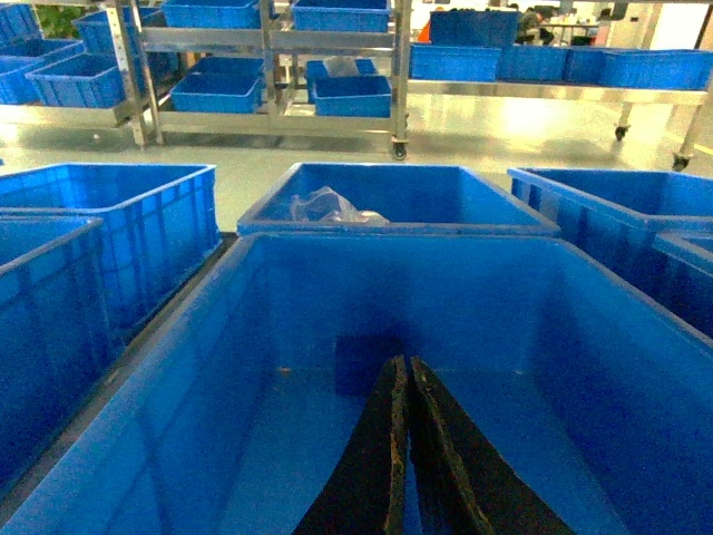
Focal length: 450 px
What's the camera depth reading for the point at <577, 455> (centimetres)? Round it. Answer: 39 cm
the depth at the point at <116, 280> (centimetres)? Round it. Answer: 55 cm
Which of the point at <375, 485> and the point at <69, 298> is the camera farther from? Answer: the point at <69, 298>
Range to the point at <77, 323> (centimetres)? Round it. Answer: 45 cm
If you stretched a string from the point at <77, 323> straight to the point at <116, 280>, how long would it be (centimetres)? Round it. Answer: 11 cm
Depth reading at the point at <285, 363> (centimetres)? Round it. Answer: 50 cm
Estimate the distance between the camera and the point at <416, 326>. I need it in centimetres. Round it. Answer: 49 cm
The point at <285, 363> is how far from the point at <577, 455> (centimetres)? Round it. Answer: 30 cm
